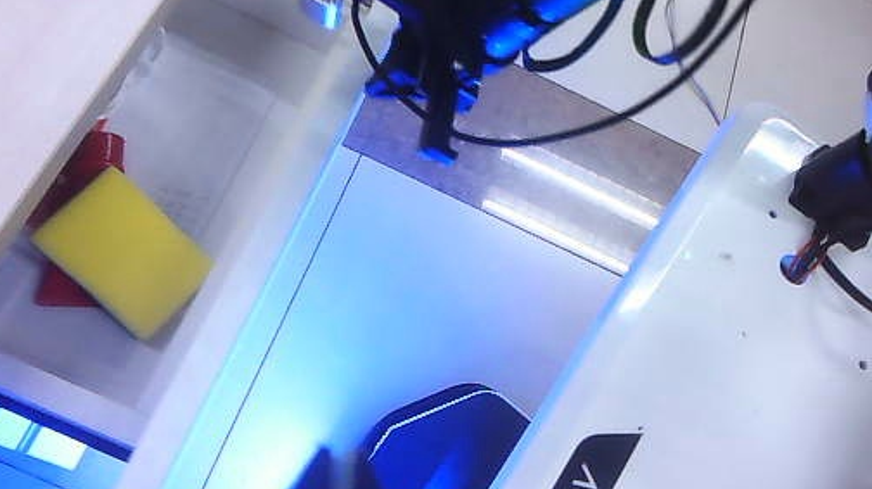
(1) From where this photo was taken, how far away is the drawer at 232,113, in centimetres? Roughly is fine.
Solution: That's 63 cm.
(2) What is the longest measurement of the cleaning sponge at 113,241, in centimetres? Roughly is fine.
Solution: Around 10 cm long.
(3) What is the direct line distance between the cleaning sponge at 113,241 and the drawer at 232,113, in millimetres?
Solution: Best guess: 155 mm.
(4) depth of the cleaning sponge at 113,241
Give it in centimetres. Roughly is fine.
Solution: That's 51 cm.
